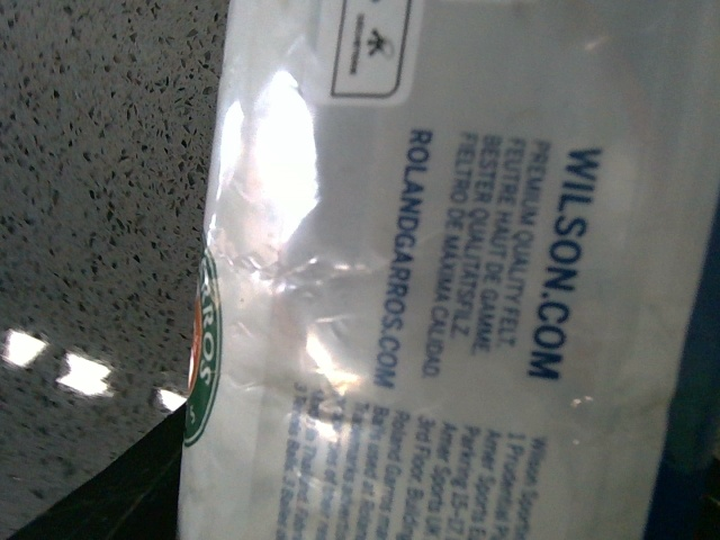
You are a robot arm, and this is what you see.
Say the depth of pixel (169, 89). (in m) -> Maybe 0.117 m.
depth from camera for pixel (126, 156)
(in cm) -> I'd say 12.4 cm.
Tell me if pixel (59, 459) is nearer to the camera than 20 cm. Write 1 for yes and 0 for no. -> 1
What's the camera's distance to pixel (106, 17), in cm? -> Approximately 11.8 cm.
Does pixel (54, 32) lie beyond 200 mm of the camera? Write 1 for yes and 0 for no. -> 0
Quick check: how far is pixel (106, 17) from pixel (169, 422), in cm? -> Somewhere around 10.8 cm.
